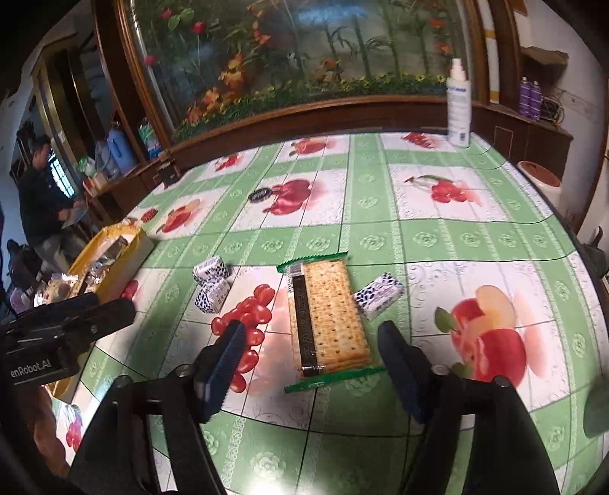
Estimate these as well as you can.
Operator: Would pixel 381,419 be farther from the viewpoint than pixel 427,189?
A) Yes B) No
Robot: B)
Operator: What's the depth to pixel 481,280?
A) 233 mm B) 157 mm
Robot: B)
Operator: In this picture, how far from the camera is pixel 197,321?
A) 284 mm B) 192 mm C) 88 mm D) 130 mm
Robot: B)
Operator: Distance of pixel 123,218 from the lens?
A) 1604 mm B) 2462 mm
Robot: A)
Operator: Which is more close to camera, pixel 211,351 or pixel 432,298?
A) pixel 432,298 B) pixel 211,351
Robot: B)
